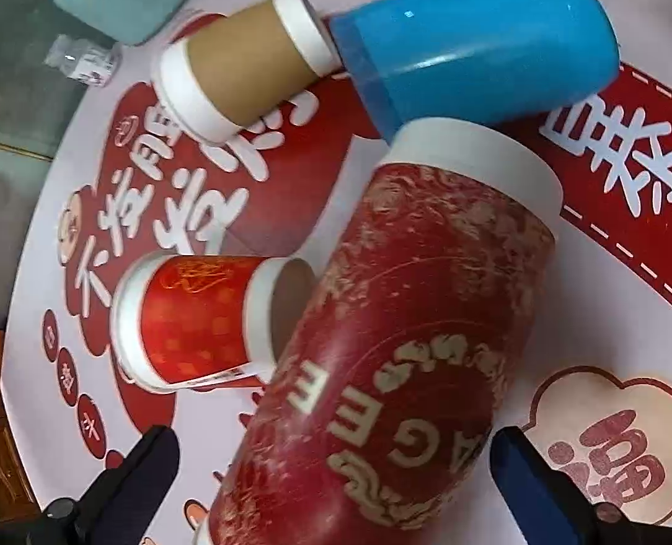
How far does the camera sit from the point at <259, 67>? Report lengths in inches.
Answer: 6.6 inches
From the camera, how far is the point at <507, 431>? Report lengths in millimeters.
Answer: 99 millimeters
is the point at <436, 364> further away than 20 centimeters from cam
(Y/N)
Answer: N
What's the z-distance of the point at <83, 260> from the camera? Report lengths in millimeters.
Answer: 311 millimeters
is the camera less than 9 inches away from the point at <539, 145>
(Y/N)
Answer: Y
